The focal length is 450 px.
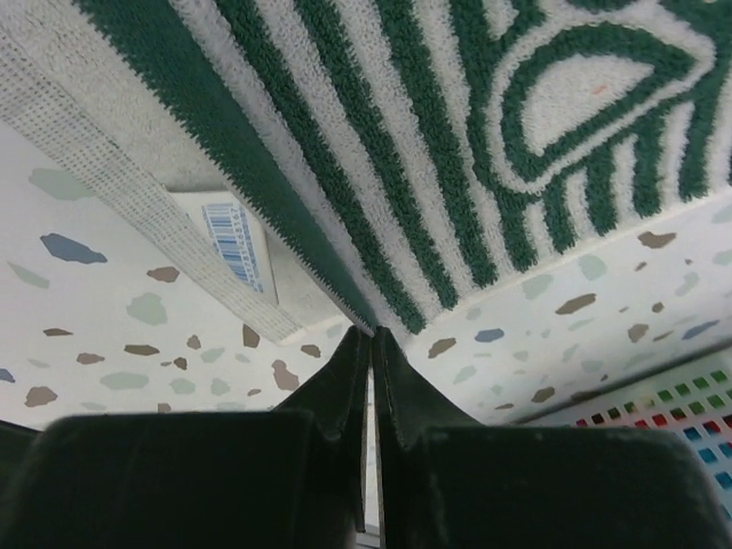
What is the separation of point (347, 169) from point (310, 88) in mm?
29

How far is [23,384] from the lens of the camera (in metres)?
0.20

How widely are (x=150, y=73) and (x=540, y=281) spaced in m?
0.17

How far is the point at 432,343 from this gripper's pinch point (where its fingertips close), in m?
0.09

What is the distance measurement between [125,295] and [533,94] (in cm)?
16.3

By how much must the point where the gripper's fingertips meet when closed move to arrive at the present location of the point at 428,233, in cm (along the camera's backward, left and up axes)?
(-2.5, -2.2, 3.6)

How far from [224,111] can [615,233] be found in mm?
162

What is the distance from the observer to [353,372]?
0.10 meters

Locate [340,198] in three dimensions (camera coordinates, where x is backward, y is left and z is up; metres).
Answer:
(-0.155, 0.012, 0.029)

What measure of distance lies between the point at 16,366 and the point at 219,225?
0.401ft

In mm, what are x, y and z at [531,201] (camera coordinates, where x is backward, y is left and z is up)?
(-172, -60, 31)

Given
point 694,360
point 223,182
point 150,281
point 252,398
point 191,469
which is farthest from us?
point 694,360

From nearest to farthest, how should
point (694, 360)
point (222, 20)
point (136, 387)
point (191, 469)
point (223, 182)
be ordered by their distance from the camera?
point (191, 469)
point (222, 20)
point (223, 182)
point (136, 387)
point (694, 360)

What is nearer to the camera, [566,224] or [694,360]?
[566,224]

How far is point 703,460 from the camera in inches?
9.43

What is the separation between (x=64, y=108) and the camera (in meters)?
0.12

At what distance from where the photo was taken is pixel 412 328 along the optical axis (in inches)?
8.59

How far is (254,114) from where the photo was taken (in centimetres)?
12.9

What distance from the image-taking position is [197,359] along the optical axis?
0.21 m

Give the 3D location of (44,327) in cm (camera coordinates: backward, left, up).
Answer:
(-17.8, 13.3, -1.8)

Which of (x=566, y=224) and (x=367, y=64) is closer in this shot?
(x=367, y=64)

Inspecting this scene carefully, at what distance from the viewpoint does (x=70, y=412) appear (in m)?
0.23

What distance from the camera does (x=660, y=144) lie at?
0.16 meters

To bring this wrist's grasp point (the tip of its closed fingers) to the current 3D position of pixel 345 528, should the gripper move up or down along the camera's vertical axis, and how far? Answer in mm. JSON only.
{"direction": "down", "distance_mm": 21}

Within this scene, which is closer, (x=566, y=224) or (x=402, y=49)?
(x=402, y=49)

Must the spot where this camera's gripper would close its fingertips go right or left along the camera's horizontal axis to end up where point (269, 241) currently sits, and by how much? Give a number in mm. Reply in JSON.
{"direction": "left", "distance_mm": 37}

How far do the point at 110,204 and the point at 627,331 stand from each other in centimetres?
25.9
